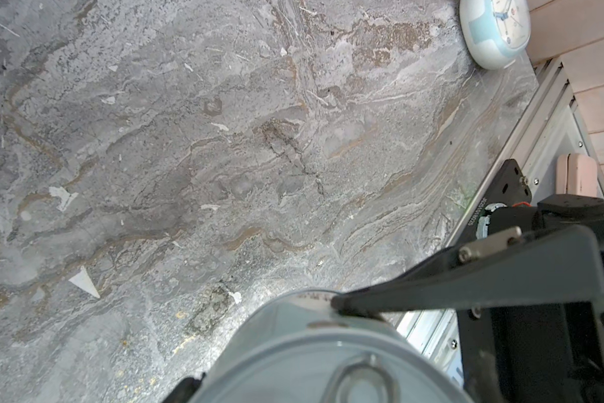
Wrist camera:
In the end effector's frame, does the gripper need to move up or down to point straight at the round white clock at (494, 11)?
up
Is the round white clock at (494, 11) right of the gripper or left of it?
right
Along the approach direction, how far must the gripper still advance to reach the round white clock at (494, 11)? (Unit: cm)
35.9
